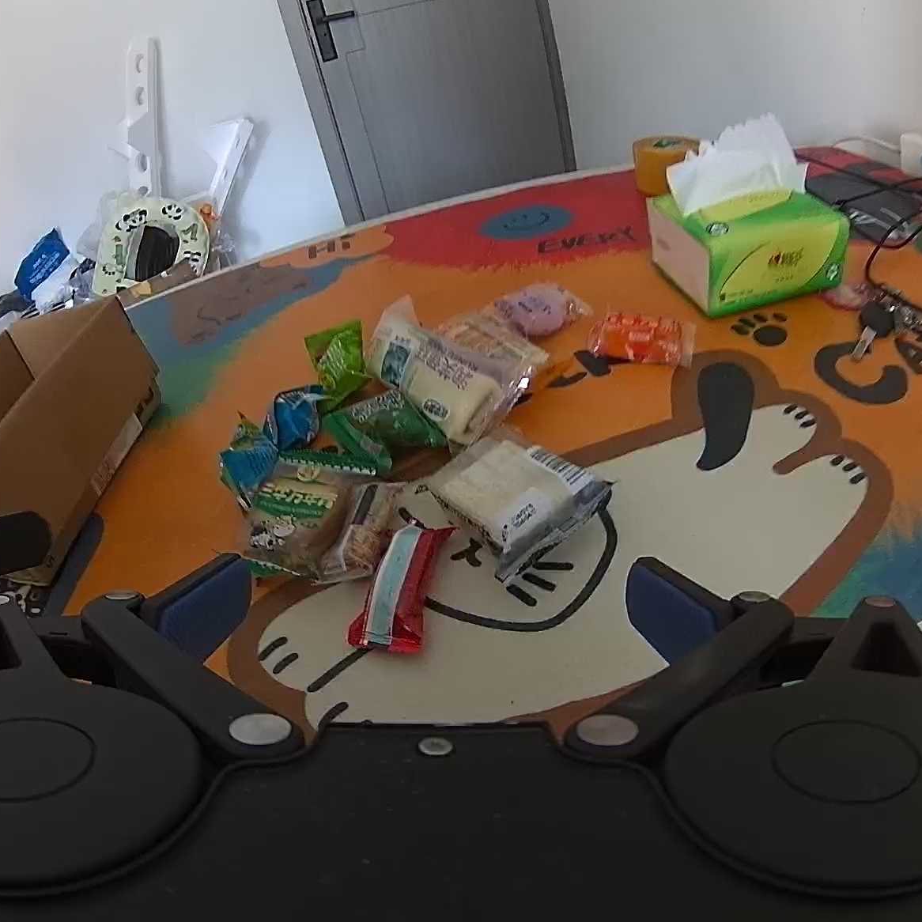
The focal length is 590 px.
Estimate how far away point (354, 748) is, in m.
0.054
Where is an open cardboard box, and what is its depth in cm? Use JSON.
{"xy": [55, 404], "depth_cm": 32.7}
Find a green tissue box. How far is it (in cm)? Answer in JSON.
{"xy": [747, 246], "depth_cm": 33.7}
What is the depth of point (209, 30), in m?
1.532
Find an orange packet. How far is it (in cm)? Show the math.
Position in the image: (640, 341)
Edges: (638, 363), (642, 314)
Size in pixels = sqrt((642 - 638)^2 + (363 - 314)^2) = 49 px
Actual size: about 3.0 cm
Depth = focal length * actual size / size in pixels = 590 * 3.0 / 49 = 36.1 cm
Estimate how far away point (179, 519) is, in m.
0.337
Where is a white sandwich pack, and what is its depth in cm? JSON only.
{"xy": [522, 499], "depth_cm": 25.2}
